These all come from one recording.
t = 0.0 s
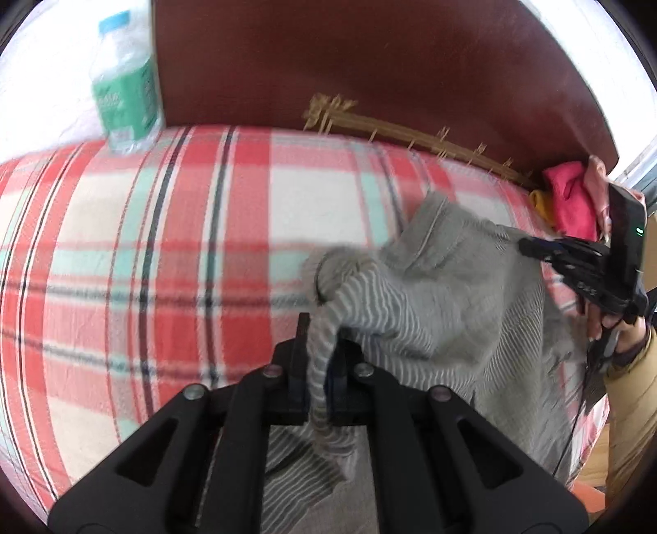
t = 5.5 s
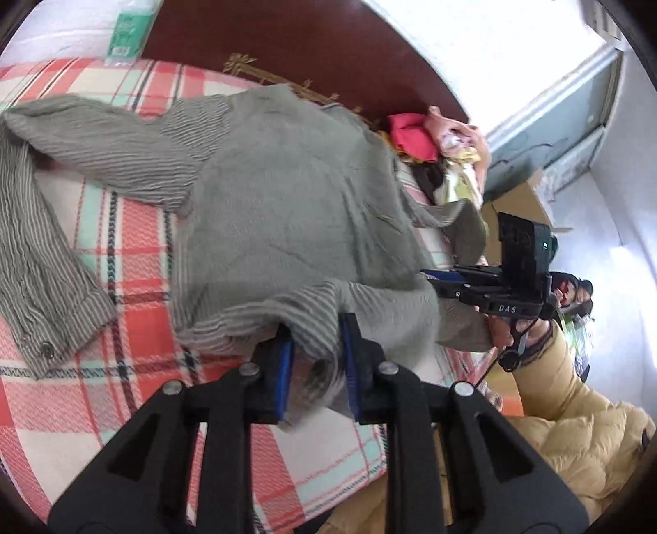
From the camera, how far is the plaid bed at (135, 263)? 14.7cm.
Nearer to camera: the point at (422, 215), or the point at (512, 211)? The point at (422, 215).
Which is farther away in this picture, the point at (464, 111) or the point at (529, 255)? The point at (464, 111).
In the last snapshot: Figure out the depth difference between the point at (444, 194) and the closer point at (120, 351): 42.9cm.
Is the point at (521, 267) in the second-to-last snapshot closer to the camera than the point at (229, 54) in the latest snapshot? Yes.
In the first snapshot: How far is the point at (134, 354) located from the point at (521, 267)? 29.7cm.
